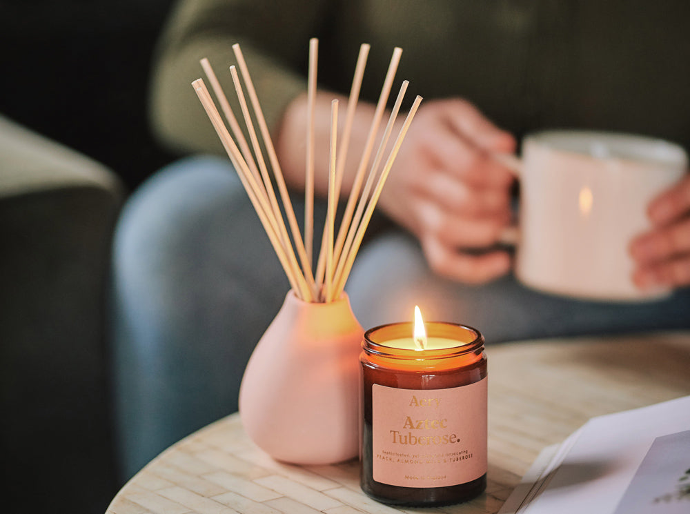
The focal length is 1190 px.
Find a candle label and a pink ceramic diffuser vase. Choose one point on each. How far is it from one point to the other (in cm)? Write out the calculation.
Candle label: pixel (429, 435), depth ~ 64.8 cm
Pink ceramic diffuser vase: pixel (306, 384), depth ~ 69.7 cm
Difference across the image ~ 7.2 cm
Depth difference = 69.7 - 64.8 = 4.9 cm
Distance = sqrt(difference across the image**2 + depth difference**2) = sqrt(7.2**2 + 4.9**2) = 8.7 cm
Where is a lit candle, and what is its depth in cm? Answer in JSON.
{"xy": [424, 414], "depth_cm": 64.6}
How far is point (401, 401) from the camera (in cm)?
64.8
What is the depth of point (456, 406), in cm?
64.9
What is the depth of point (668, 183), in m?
0.912
